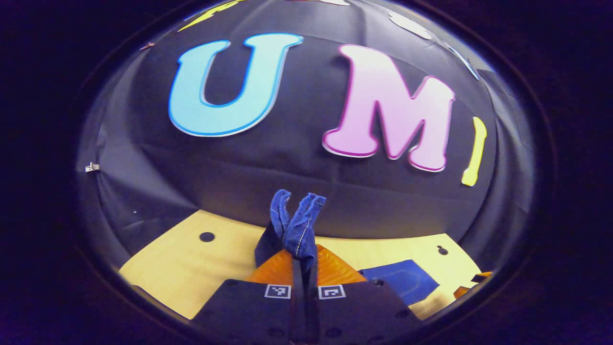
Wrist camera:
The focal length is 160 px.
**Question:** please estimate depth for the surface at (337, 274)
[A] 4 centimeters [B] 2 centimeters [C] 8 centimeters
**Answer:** [C] 8 centimeters

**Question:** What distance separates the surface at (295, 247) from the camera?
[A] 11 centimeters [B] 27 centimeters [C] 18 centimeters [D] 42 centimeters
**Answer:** [A] 11 centimeters

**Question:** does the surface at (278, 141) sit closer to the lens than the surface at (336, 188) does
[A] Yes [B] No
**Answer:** [A] Yes

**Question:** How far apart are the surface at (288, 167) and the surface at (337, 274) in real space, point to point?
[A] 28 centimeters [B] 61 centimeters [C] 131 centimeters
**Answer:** [A] 28 centimeters

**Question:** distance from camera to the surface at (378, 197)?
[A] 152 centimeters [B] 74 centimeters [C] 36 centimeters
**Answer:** [C] 36 centimeters

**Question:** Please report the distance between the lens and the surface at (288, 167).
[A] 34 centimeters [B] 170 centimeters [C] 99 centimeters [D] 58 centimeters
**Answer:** [A] 34 centimeters

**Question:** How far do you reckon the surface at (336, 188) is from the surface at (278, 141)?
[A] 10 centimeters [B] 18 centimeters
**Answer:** [B] 18 centimeters

